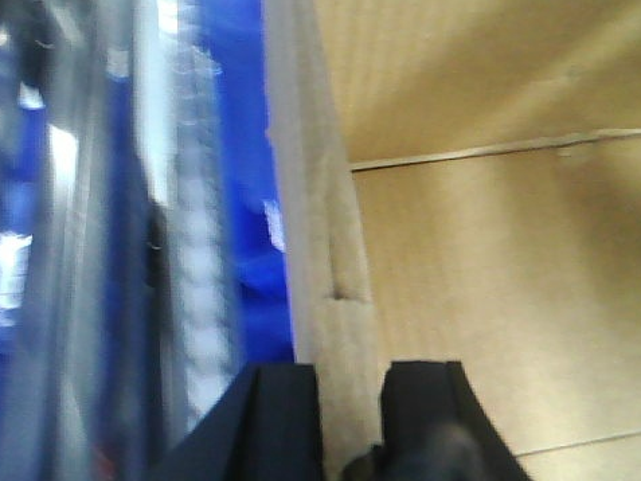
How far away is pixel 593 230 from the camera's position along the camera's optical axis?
1.101 ft

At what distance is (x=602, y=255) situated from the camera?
13.03 inches

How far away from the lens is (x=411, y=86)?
0.937 ft

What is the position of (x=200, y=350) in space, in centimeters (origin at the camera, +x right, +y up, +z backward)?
(-7.6, -7.0, -43.1)

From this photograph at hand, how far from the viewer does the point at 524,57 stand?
28.0 centimetres

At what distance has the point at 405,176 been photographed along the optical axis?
341mm

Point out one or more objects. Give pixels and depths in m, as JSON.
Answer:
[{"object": "carton", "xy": [543, 258], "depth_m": 0.327}]

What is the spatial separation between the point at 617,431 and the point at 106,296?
32.6 cm

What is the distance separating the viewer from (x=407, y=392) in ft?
0.32

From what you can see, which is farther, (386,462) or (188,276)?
(188,276)

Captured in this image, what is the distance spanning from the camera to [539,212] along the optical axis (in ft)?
1.10

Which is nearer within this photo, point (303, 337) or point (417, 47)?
point (303, 337)

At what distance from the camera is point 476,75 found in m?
0.28

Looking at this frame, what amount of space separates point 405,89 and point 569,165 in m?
0.12

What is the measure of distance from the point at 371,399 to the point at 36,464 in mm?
365

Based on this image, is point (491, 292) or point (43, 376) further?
point (43, 376)

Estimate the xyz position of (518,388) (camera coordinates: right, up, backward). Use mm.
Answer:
(89, -67, -302)

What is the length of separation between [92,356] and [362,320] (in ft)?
1.23
